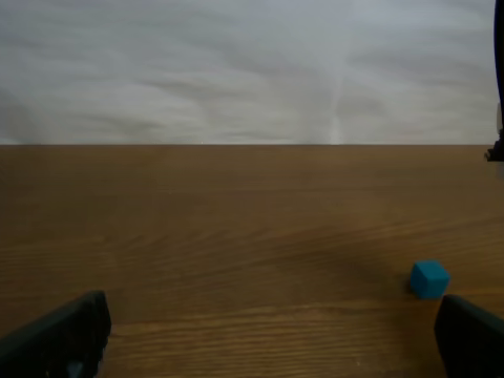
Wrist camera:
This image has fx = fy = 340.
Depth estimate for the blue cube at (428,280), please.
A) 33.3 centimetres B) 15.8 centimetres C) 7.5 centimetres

A) 33.3 centimetres

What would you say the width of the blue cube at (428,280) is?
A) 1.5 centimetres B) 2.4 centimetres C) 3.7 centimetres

C) 3.7 centimetres

